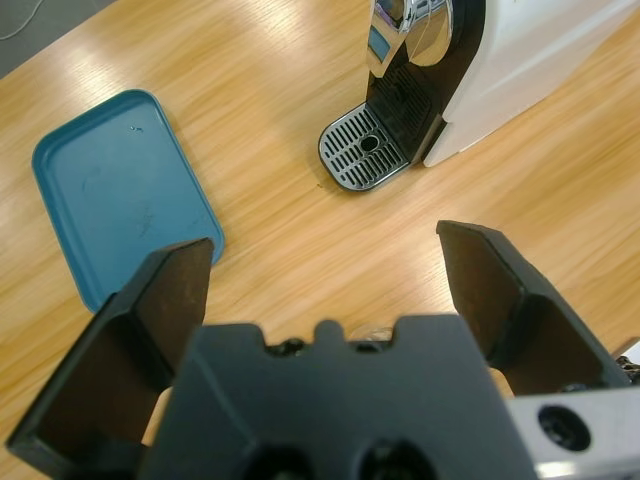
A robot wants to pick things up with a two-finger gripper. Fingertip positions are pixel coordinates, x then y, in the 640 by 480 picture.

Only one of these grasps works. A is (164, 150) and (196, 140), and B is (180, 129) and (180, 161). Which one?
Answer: A

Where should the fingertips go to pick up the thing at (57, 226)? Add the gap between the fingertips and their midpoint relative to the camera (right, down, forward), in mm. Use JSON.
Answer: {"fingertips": [[51, 232], [71, 221]], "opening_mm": 28, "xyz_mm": [-309, -38, 342]}

